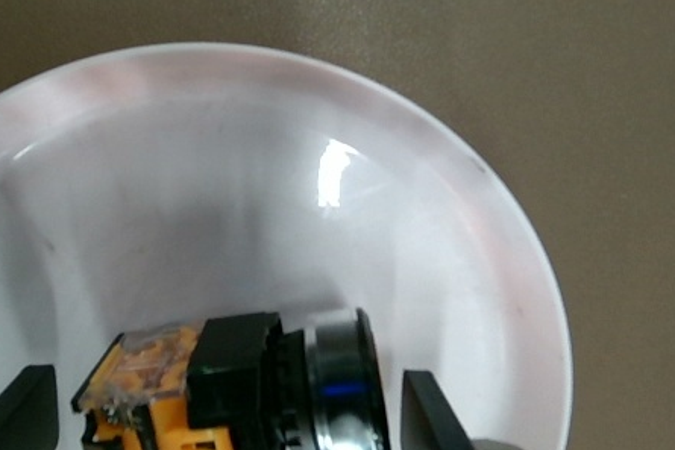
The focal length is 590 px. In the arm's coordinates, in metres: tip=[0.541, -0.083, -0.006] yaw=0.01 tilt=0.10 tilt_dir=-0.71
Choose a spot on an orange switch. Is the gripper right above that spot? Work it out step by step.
Orange switch: at (225, 403)
Going straight down, the gripper lands at: (235, 384)
Gap right in the picture ≈ -0.003 m
Gap up in the picture ≈ 0.018 m (as if seen from straight overhead; perspective puts the point's pixel below the landing spot)
Picture right, in the arm's axes = (cos(yaw), sin(yaw)) = (cos(0.01), sin(0.01)) = (1.000, 0.010)
Picture up, in the arm's axes = (-sin(yaw), cos(yaw)) = (-0.010, 1.000)
Move = gap right · picture right + gap up · picture up = -0.003 · (1.000, 0.010) + 0.018 · (-0.010, 1.000) = (-0.003, 0.018) m
Goal = tip + move = (0.541, -0.083) + (-0.003, 0.018) = (0.538, -0.065) m
Length of the move = √((-0.003)² + 0.018²) = 0.018 m
Lined up (within 0.02 m)? 0.018 < 0.02, so yes
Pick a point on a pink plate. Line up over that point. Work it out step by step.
Pink plate: at (166, 108)
Going straight down, the gripper lands at: (235, 384)
Gap right in the picture ≈ -0.015 m
Gap up in the picture ≈ 0.077 m
Picture right, in the arm's axes = (cos(yaw), sin(yaw)) = (cos(0.01), sin(0.01)) = (1.000, 0.010)
Picture up, in the arm's axes = (-sin(yaw), cos(yaw)) = (-0.010, 1.000)
Move = gap right · picture right + gap up · picture up = -0.015 · (1.000, 0.010) + 0.077 · (-0.010, 1.000) = (-0.016, 0.077) m
Goal = tip + move = (0.541, -0.083) + (-0.016, 0.077) = (0.525, -0.006) m
Length of the move = √((-0.016)² + 0.077²) = 0.079 m
Already lined up (within 0.02 m)? 0.079 ≥ 0.02, so no
